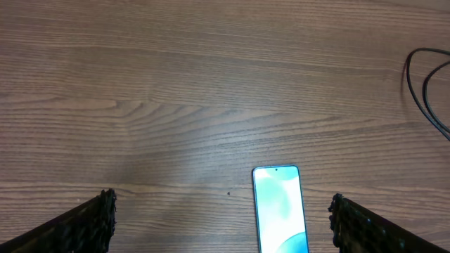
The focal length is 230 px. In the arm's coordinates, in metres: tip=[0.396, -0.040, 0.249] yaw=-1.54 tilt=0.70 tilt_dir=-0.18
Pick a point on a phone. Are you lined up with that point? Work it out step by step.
Phone: pixel (278, 201)
Spot straight below the gripper: (194, 187)
Offset right in the image ≈ 0.127 m
Offset up in the image ≈ -0.019 m
Image right, in the arm's axes = (cos(yaw), sin(yaw)) = (cos(-1.54), sin(-1.54)) = (0.031, -1.000)
Image up, in the arm's axes = (-sin(yaw), cos(yaw)) = (1.000, 0.031)
Move = offset right × image right + offset up × image up = 0.127 × (0.031, -1.000) + (-0.019) × (1.000, 0.031) = (-0.015, -0.128) m
Goal = tip + move = (0.396, -0.040) + (-0.015, -0.128) = (0.381, -0.168) m
Length of the move = √((-0.015)² + (-0.128)²) = 0.129 m
Lined up (within 0.02 m)? 0.129 ≥ 0.02, so no
